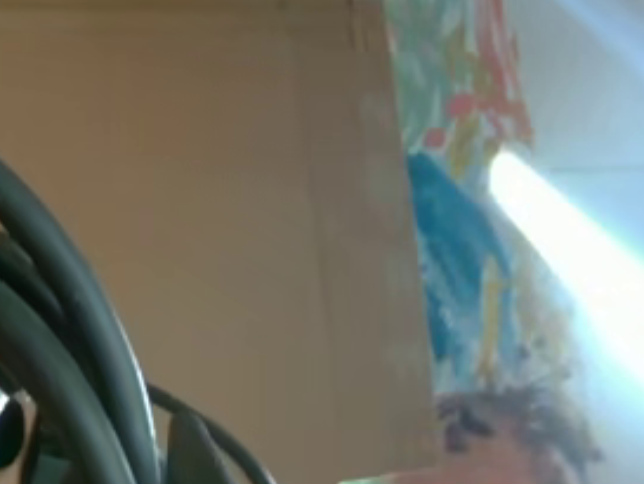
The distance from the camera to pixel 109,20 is 37 in.
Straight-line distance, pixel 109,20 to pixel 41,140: 7 in.
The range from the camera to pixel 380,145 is 42 in.
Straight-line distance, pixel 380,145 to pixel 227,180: 9 in.
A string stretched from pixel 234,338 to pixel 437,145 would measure 81 in.
